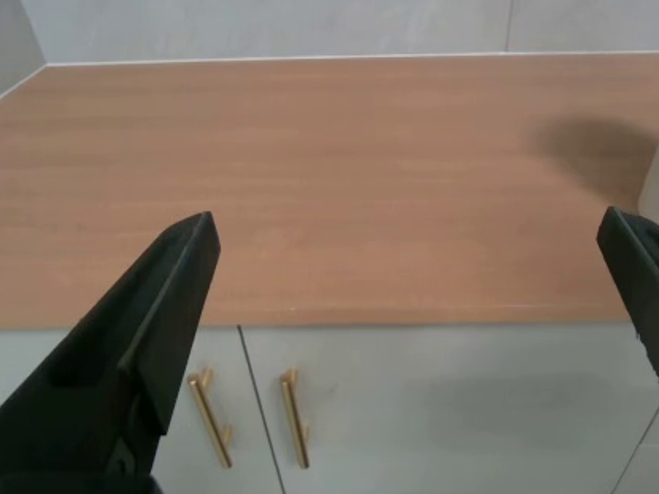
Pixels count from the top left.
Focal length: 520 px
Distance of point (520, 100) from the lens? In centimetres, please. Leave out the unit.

65.8

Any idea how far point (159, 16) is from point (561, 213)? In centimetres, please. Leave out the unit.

66.1

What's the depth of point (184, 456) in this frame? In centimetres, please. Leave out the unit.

54.0

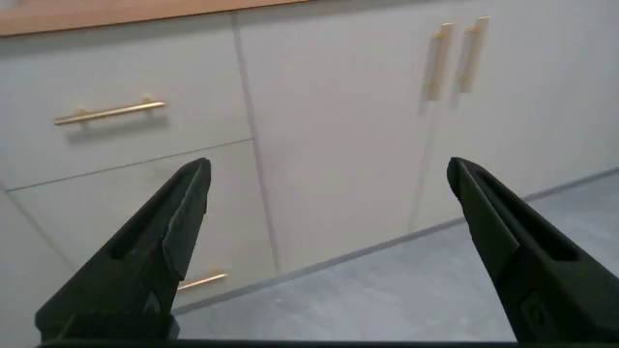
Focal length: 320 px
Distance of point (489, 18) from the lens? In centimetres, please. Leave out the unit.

57.9

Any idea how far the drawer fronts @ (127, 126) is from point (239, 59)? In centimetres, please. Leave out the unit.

20.2

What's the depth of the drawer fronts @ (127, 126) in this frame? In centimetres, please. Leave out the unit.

48.9

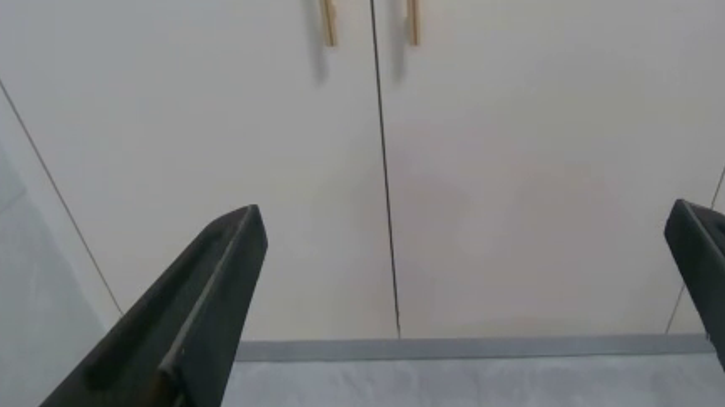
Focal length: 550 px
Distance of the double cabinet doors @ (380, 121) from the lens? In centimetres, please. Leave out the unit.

58.2

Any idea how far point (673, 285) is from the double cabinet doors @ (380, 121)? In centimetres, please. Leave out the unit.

45.0

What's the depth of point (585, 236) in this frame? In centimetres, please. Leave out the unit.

64.5

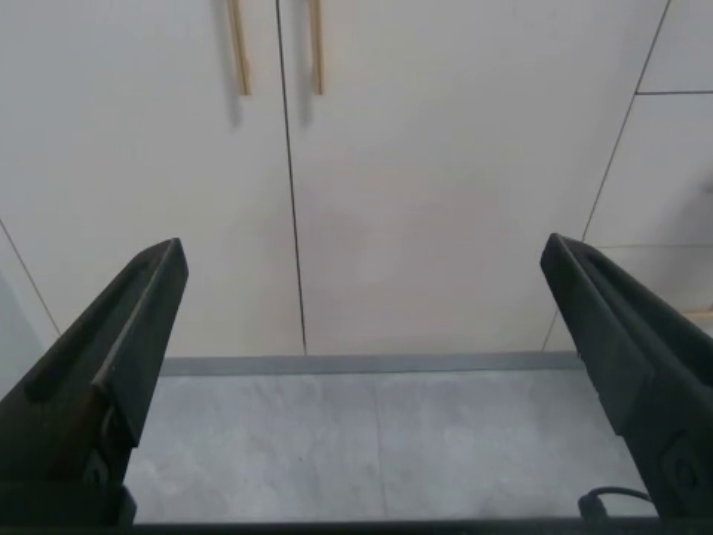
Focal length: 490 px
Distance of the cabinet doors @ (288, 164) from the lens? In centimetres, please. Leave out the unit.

56.9

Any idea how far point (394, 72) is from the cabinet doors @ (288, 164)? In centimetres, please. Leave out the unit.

15.7

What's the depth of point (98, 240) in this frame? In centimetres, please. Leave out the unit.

61.9

